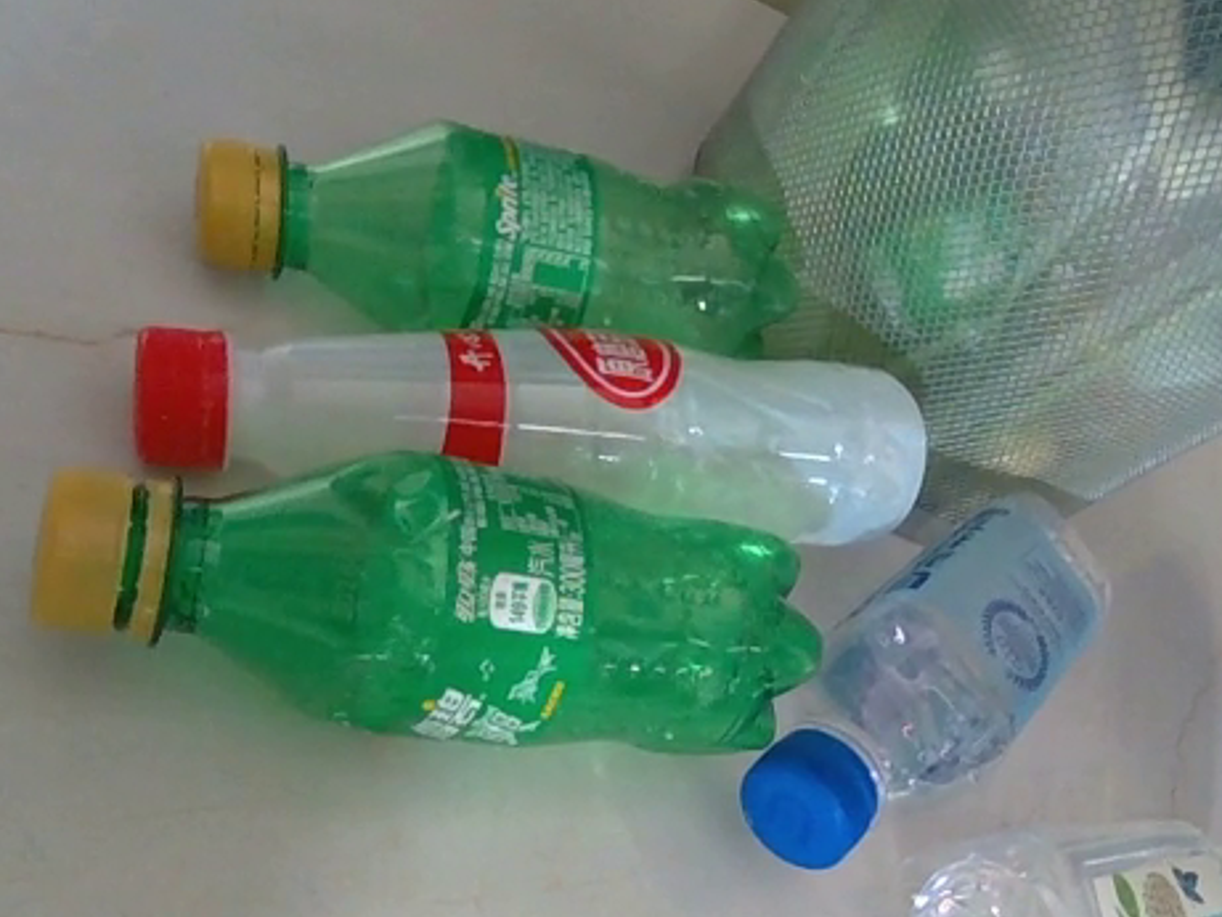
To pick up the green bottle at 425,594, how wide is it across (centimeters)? Around 5.6 centimeters, I'd say.
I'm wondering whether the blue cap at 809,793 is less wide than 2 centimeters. No.
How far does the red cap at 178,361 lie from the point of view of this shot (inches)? Looks like 8.6 inches.
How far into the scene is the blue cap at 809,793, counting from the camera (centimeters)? I'd estimate 25.0 centimeters.
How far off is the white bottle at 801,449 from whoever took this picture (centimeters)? Approximately 28.7 centimeters.
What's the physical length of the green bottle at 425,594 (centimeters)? My estimate is 15.9 centimeters.
